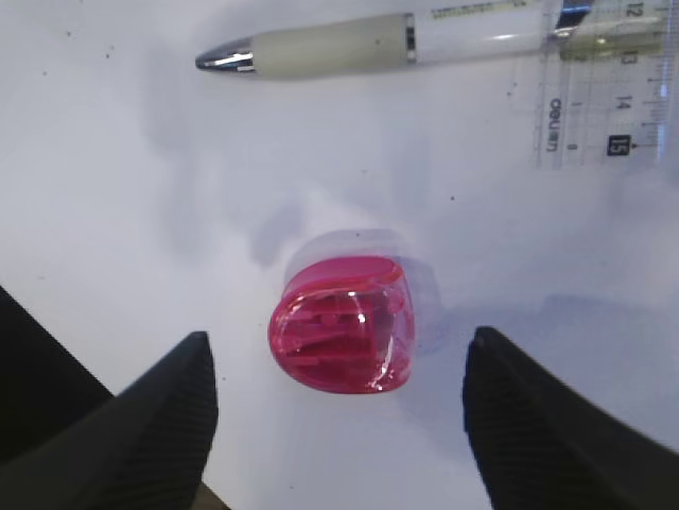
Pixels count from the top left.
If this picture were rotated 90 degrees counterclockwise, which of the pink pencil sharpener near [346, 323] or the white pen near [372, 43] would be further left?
the white pen
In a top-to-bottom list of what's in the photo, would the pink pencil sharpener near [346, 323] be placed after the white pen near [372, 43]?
yes
